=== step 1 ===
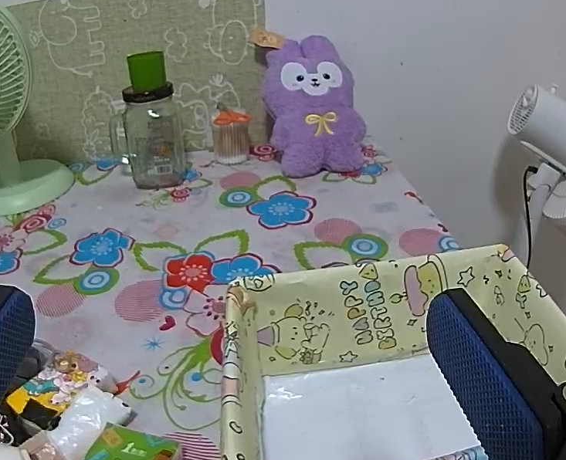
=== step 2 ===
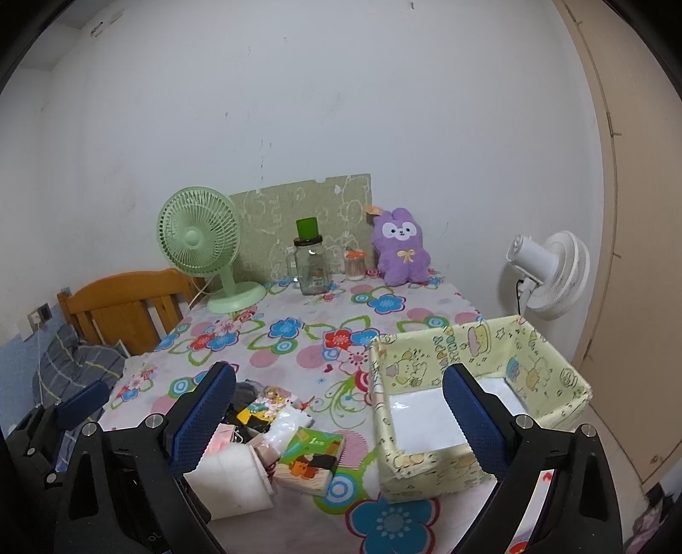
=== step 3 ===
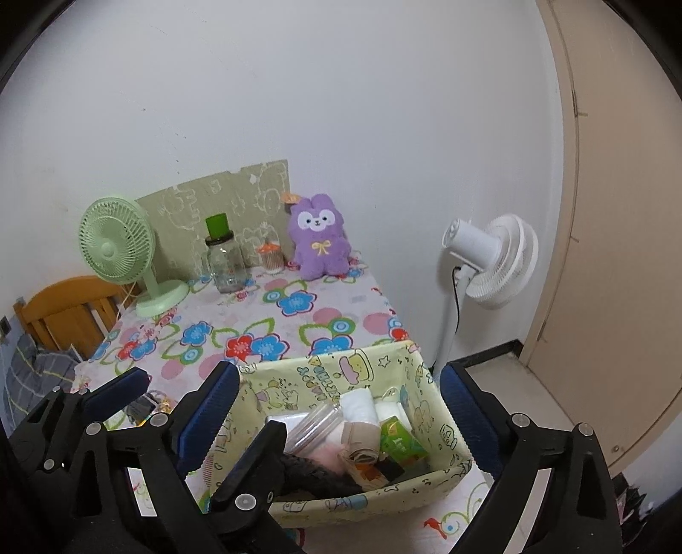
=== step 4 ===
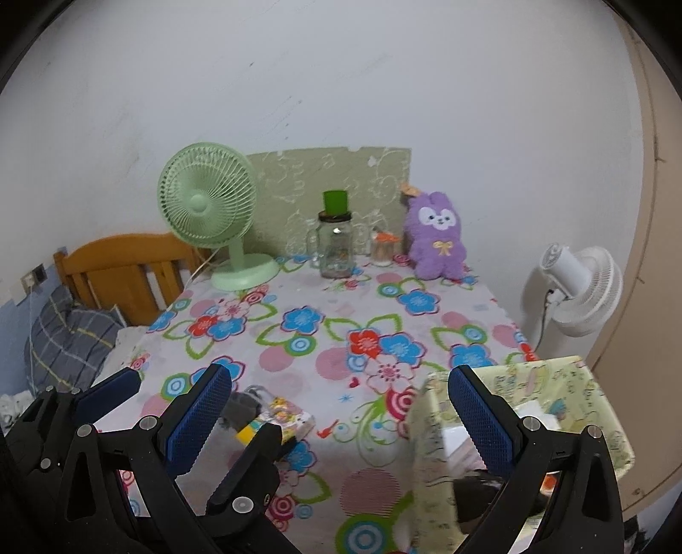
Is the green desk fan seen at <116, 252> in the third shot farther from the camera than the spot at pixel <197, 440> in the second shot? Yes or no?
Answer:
Yes
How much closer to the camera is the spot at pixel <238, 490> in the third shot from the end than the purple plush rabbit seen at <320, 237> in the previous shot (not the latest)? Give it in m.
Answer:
0.414 m
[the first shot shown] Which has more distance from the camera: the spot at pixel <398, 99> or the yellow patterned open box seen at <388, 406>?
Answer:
The spot at pixel <398, 99>
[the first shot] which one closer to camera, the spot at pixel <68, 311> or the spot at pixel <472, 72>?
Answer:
The spot at pixel <68, 311>
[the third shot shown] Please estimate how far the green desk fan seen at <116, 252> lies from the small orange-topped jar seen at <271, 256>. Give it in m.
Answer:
Around 0.385 m
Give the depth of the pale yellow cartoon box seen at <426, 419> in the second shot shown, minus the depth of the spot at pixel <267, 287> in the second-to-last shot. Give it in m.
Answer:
-0.342 m
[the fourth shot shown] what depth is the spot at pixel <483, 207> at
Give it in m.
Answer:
Around 0.608 m
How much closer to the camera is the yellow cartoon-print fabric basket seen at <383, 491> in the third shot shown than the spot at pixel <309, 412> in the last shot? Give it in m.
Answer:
0.149 m
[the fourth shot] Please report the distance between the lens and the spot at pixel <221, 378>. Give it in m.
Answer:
Around 0.097 m
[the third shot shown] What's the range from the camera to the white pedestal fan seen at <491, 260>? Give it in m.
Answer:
Around 0.623 m
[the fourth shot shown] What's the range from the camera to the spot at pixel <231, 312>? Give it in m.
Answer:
Around 0.476 m
